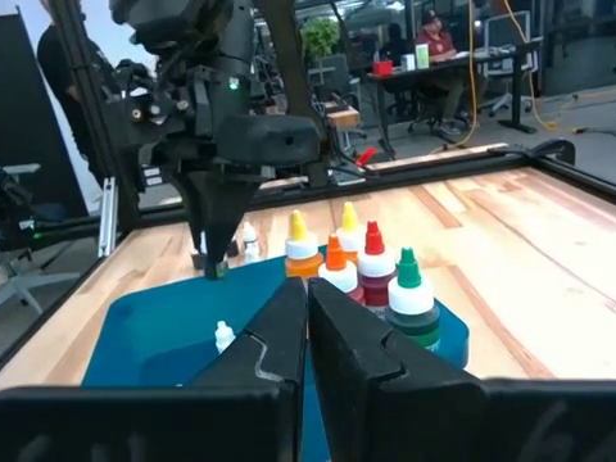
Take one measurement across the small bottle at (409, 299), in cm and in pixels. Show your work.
Actual size ~ 2.7 cm
Opposite edges: (389, 299), (434, 299)
Size in pixels = 434 - 389 = 45 px
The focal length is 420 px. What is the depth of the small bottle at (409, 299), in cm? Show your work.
Depth = focal length * actual size / size in pixels = 420 * 2.7 / 45 = 25.2 cm
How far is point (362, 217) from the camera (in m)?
0.647
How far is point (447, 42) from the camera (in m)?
3.645
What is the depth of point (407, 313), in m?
0.259
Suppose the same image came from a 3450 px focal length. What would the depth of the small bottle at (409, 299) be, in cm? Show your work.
Depth = focal length * actual size / size in pixels = 3450 * 2.7 / 45 = 207.0 cm
